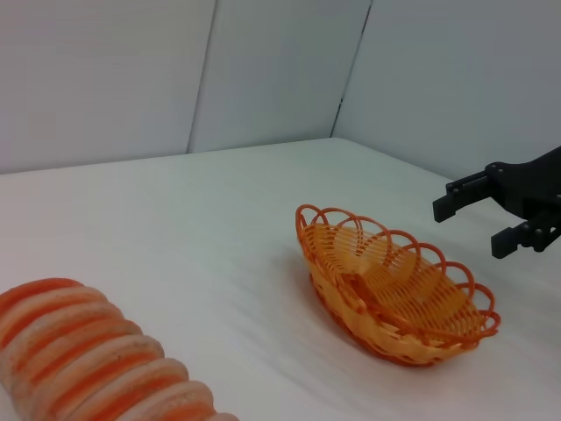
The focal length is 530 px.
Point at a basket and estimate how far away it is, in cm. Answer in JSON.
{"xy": [394, 298], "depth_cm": 39.2}
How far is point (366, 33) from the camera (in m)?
0.83
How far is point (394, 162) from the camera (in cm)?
81.6
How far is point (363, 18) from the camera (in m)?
0.81
